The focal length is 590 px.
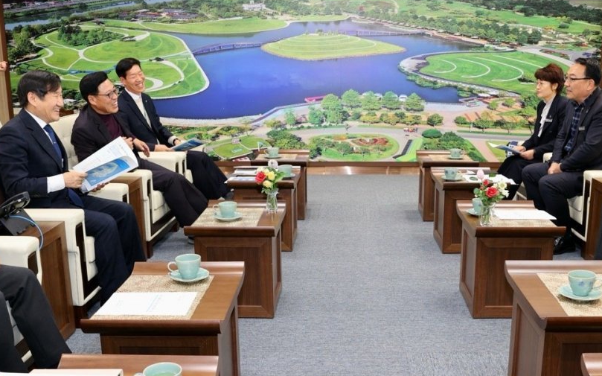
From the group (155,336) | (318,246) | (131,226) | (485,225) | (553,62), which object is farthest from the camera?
(553,62)

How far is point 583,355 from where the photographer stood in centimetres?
163

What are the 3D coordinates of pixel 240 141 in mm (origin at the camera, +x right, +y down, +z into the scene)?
(-695, -549, 6967)

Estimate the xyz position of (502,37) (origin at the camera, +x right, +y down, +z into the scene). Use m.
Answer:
(2.28, -1.70, 6.53)

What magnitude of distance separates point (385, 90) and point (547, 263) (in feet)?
15.2

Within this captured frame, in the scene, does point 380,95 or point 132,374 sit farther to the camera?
point 380,95

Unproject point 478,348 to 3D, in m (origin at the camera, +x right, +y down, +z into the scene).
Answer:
(0.81, 0.73, 2.68)

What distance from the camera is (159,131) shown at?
512cm

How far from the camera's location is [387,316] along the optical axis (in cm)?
305

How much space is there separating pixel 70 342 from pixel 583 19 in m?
6.08

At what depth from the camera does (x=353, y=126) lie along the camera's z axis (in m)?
6.84

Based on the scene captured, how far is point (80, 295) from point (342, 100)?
4382 mm

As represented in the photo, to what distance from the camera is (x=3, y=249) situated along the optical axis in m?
2.46

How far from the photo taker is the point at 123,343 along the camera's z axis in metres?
2.03

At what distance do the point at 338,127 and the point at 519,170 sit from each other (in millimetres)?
2584

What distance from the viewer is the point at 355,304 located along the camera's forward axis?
3212 mm

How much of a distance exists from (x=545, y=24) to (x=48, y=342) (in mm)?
6031

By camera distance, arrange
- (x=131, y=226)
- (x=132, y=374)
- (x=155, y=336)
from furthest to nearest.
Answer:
1. (x=131, y=226)
2. (x=155, y=336)
3. (x=132, y=374)

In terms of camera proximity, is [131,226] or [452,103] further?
[452,103]

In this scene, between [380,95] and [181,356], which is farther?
[380,95]

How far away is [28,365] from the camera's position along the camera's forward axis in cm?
248

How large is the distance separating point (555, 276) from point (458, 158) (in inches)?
105

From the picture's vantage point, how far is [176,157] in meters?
4.64
